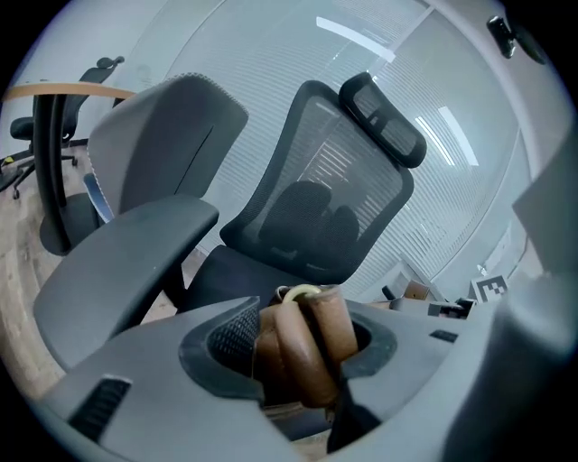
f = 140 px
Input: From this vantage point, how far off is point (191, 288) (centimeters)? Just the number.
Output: 25.8
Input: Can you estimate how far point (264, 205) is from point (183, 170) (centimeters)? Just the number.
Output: 25.3
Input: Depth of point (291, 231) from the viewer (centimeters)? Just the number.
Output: 39.3
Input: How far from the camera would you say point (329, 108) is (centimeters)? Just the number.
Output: 30.8
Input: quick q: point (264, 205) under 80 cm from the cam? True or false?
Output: True
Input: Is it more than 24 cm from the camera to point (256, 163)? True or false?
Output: True
